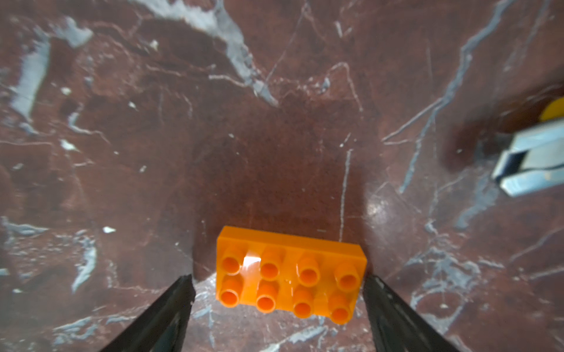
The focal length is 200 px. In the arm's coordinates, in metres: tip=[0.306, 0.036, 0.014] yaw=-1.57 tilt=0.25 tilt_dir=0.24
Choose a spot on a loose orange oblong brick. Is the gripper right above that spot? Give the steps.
Loose orange oblong brick: at (290, 271)
Spot straight below the gripper: (278, 285)
Offset right in the picture ≈ 0.006 m
Offset up in the picture ≈ 0.012 m
Picture right, in the arm's axes = (cos(yaw), sin(yaw)) = (cos(-1.57), sin(-1.57)) = (0.001, -1.000)
Picture up, in the arm's axes = (-sin(yaw), cos(yaw)) = (1.000, 0.001)
Move = offset right × picture right + offset up × picture up = 0.006 × (0.001, -1.000) + 0.012 × (1.000, 0.001) = (0.012, -0.006) m
New position = tip + move = (0.306, 0.036) + (0.012, -0.006) = (0.318, 0.030) m
Length of the move = √(0.012² + (-0.006)²) = 0.013 m
Lined up (within 0.02 m)? 0.013 < 0.02, so yes
